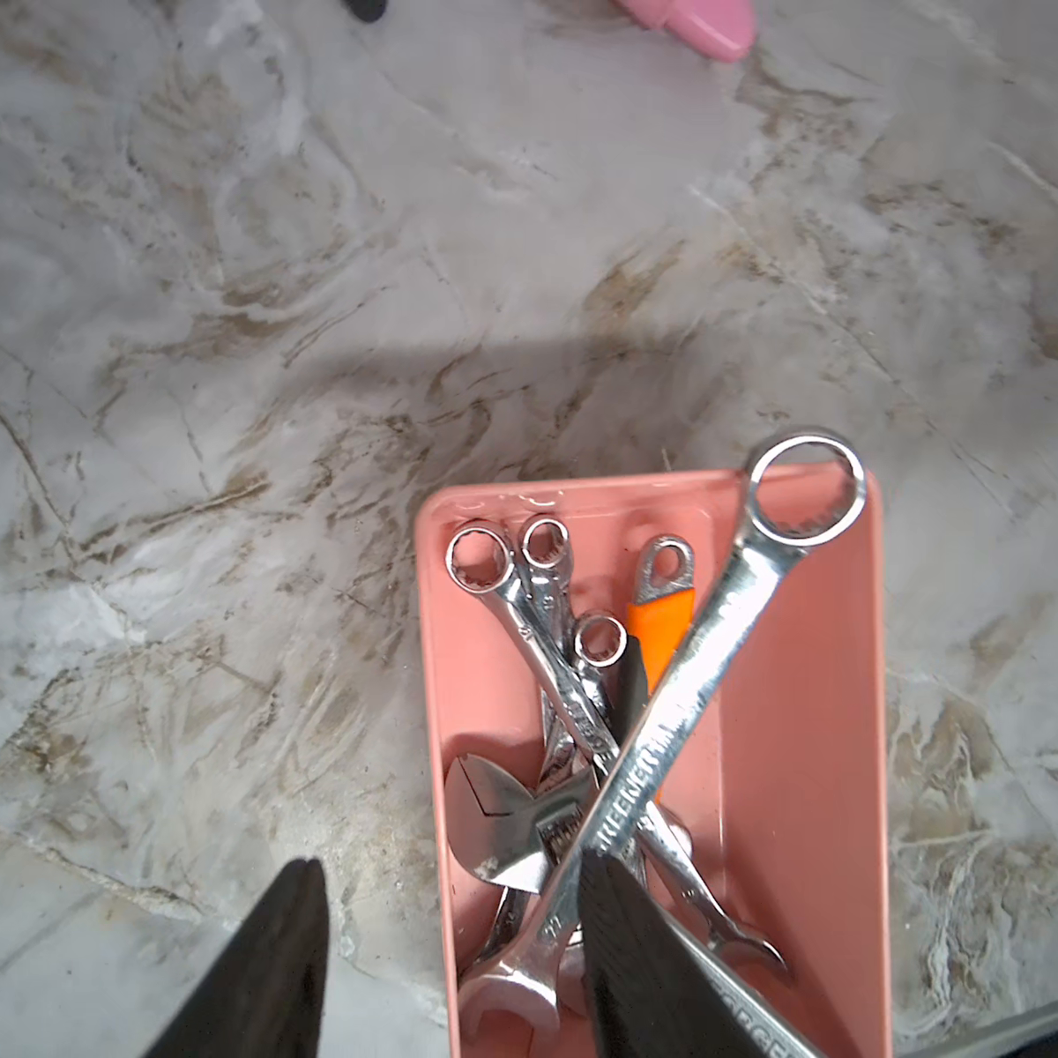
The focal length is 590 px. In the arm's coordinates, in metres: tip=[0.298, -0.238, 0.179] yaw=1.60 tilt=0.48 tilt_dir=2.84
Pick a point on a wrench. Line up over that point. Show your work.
Wrench: at (510, 982)
Where the gripper would land: (392, 665)
Offset right in the picture: about 0.045 m
Offset up in the picture: about -0.115 m
Picture right, in the arm's axes = (cos(yaw), sin(yaw)) = (cos(1.60), sin(1.60)) = (-0.029, 1.000)
Picture up, in the arm's axes = (-sin(yaw), cos(yaw)) = (-1.000, -0.029)
Move = offset right * picture right + offset up * picture up = 0.045 * (-0.029, 1.000) + (-0.115) * (-1.000, -0.029) = (0.114, 0.048) m
Target = tip + move = (0.298, -0.238) + (0.114, 0.048) = (0.412, -0.190) m
Length of the move = sqrt(0.114^2 + 0.048^2) = 0.124 m
Already lined up (within 0.02 m)? 0.124 >= 0.02, so no
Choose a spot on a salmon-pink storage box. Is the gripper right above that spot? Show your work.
Salmon-pink storage box: at (775, 787)
Where the gripper would land: (392, 665)
Offset right in the picture: about 0.157 m
Offset up in the picture: about -0.046 m
Picture right, in the arm's axes = (cos(yaw), sin(yaw)) = (cos(1.60), sin(1.60)) = (-0.029, 1.000)
Picture up, in the arm's axes = (-sin(yaw), cos(yaw)) = (-1.000, -0.029)
Move = offset right * picture right + offset up * picture up = 0.157 * (-0.029, 1.000) + (-0.046) * (-1.000, -0.029) = (0.041, 0.158) m
Target = tip + move = (0.298, -0.238) + (0.041, 0.158) = (0.339, -0.080) m
Length of the move = sqrt(0.041^2 + 0.158^2) = 0.163 m
Lined up (within 0.02 m)? 0.163 >= 0.02, so no
